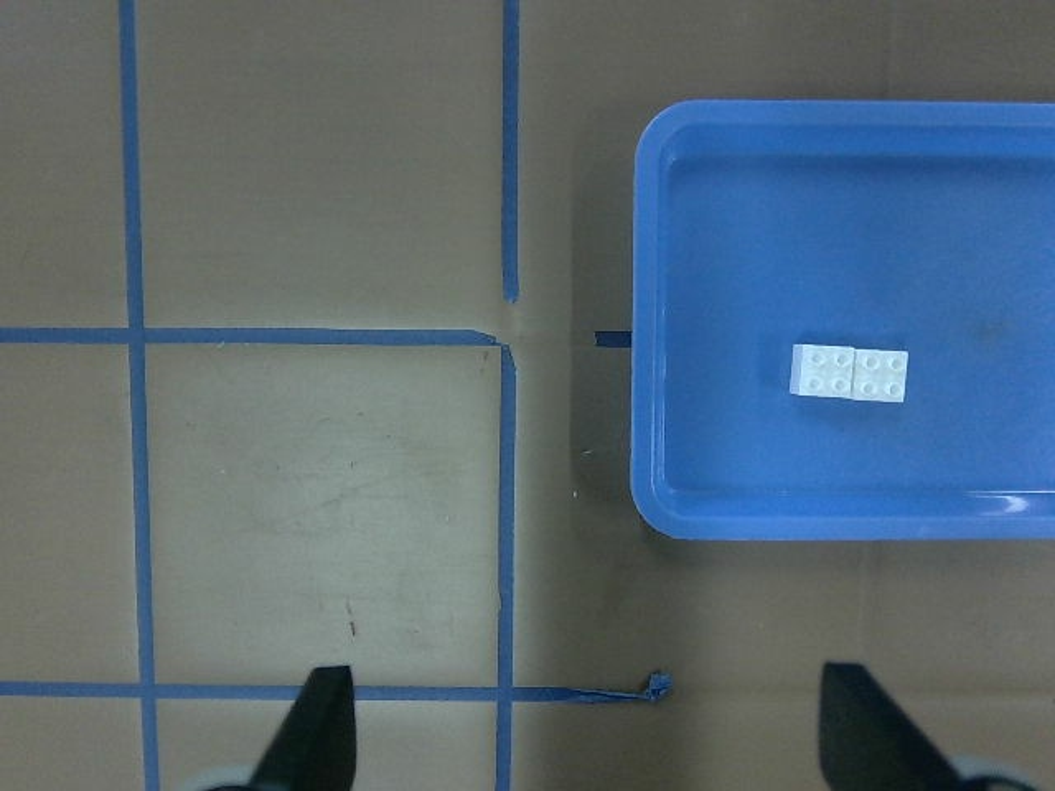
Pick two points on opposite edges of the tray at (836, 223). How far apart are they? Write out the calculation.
True span ≈ 26.4 cm
Edge pixels: (843, 102), (843, 538)
Span in pixels = 538 - 102 = 436 px
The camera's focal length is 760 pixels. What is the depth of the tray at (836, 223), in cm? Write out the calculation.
Depth = focal length · true span / span in pixels = 760 · 26.4 / 436 = 46.0 cm
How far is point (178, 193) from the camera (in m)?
0.488
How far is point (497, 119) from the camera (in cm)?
48.4
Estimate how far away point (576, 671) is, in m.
0.517
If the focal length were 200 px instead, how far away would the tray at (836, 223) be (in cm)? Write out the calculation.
Depth = focal length · true span / span in pixels = 200 · 26.4 / 436 = 12.1 cm
